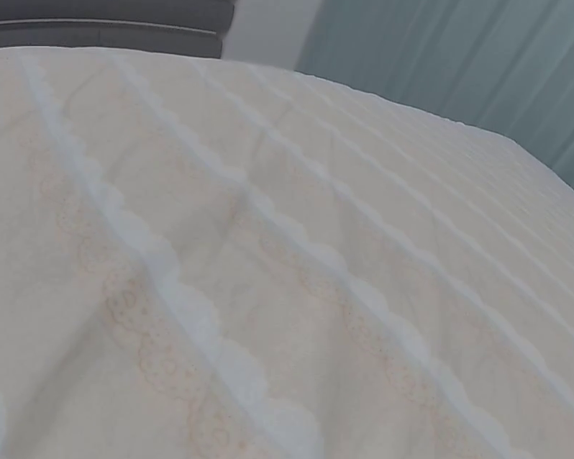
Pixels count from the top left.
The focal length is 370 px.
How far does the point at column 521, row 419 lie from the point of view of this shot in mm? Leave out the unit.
142
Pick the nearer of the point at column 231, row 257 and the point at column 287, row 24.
point at column 231, row 257
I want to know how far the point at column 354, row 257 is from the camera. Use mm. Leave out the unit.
205
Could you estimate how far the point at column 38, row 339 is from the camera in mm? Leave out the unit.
111
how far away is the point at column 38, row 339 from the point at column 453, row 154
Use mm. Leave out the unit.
537
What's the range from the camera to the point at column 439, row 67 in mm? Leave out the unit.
1547
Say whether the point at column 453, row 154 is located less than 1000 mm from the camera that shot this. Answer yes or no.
Yes
